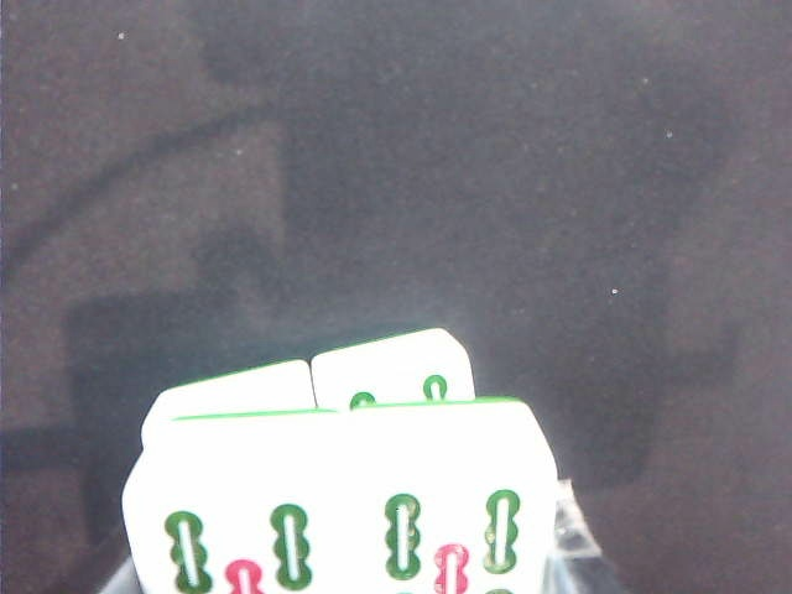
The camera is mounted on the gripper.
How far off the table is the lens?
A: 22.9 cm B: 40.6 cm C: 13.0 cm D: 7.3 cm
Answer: C
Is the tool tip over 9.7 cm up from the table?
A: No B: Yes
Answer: A
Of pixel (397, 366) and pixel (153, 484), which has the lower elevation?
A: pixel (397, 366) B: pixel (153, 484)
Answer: A
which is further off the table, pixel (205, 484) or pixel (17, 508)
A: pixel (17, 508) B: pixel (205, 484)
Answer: B
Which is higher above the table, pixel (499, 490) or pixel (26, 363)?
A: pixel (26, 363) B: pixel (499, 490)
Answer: B
